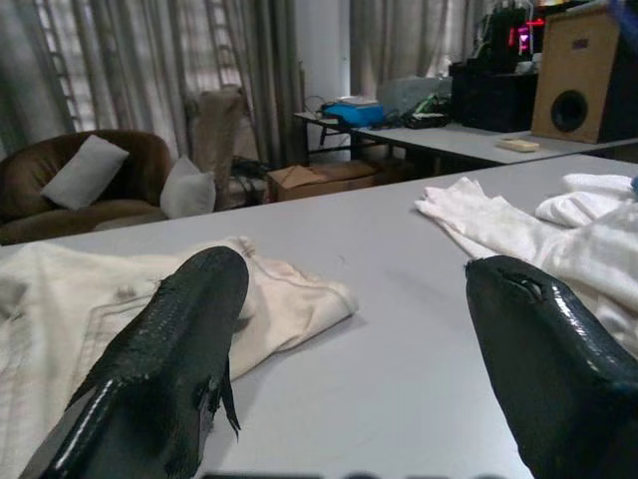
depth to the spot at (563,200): 59 centimetres
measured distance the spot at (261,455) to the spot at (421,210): 46 centimetres
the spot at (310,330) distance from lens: 36 centimetres
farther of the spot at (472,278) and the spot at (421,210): the spot at (421,210)
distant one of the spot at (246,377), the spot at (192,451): the spot at (246,377)
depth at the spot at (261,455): 25 centimetres
